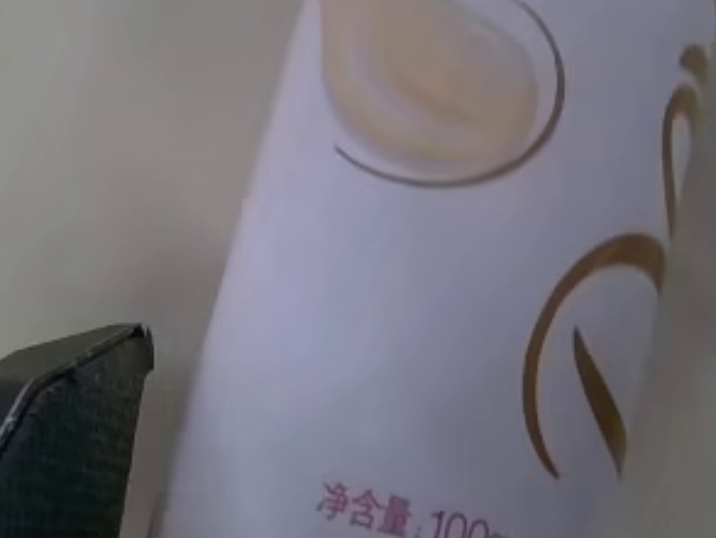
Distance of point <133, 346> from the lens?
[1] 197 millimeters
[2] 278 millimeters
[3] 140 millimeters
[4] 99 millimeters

4

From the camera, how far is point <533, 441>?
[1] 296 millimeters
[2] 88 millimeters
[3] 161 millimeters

2

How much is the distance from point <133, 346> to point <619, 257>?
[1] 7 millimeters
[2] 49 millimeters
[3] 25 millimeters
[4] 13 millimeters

2

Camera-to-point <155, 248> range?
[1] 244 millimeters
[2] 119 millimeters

2

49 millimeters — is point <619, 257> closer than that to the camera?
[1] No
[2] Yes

1

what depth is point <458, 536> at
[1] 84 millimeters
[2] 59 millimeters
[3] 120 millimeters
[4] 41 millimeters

1

